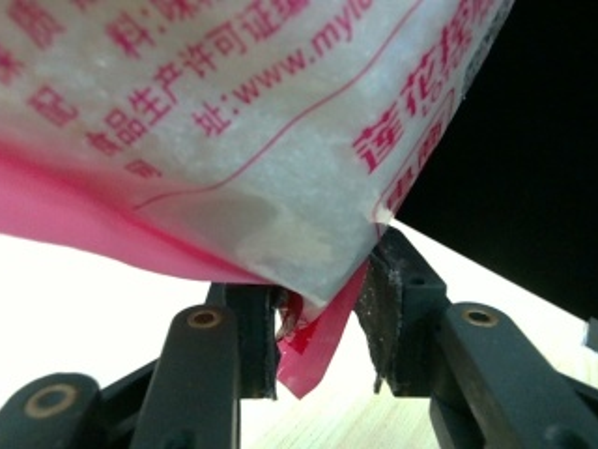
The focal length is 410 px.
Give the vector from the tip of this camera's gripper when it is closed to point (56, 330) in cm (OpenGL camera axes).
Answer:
(-10.2, -3.5, -4.4)

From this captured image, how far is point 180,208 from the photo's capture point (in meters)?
0.060

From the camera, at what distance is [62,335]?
0.514ft

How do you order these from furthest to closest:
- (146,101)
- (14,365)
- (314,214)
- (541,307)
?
(541,307)
(14,365)
(314,214)
(146,101)

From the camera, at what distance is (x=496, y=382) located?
0.184ft

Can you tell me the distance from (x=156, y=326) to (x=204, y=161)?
0.138 metres

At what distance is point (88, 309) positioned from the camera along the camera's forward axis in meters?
0.172

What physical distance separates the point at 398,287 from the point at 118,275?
0.161m

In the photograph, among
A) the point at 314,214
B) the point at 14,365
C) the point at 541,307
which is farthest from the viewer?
the point at 541,307

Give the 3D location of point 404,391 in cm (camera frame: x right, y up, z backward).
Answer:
(2.1, -3.3, -8.2)

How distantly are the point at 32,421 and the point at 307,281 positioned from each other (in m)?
0.047

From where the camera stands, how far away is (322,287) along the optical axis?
0.079 meters

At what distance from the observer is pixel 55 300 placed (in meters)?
0.171

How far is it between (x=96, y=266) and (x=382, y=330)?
0.162m

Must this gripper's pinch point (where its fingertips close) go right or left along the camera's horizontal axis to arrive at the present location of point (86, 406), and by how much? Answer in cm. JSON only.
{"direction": "left", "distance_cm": 3.4}

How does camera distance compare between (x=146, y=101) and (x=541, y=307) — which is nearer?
(x=146, y=101)

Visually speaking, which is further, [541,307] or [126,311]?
[541,307]

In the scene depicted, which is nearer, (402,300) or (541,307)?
(402,300)

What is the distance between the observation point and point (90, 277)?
18.8cm

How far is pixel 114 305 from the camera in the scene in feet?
0.582

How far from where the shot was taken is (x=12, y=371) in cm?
13.9

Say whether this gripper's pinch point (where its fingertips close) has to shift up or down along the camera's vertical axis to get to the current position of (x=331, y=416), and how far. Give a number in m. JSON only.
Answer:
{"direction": "down", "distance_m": 0.068}

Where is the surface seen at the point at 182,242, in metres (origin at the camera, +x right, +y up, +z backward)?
(-0.019, -0.003, -0.065)

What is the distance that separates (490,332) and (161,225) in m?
0.056

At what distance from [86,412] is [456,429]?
0.057m

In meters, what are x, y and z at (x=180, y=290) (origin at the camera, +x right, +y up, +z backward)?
(-0.059, -0.033, -0.198)

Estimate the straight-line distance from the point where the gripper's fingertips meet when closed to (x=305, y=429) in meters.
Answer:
0.079
